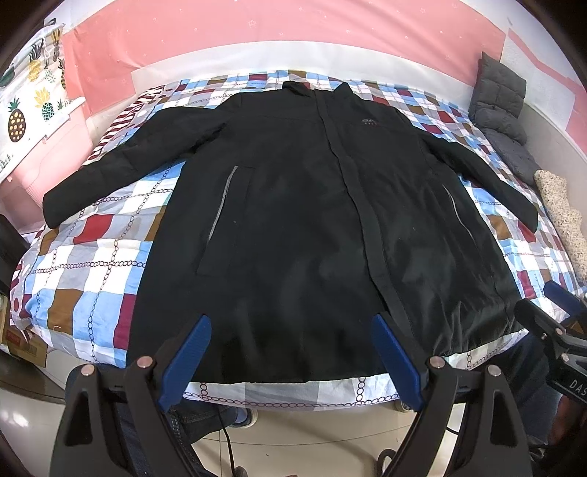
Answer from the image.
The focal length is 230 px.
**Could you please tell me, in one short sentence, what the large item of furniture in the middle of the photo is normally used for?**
It is normally used for sleeping or resting.

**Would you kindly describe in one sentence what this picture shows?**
A black long-sleeved jacket lies spread flat on a bed with a multicolored checked cover, with black and blue gripper parts in the foreground.

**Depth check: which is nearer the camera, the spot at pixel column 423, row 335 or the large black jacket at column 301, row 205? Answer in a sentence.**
I'd say the spot at pixel column 423, row 335.

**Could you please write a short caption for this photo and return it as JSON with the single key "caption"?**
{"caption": "A black jacket spread out on a bed with a colorful patchwork-patterned cover"}

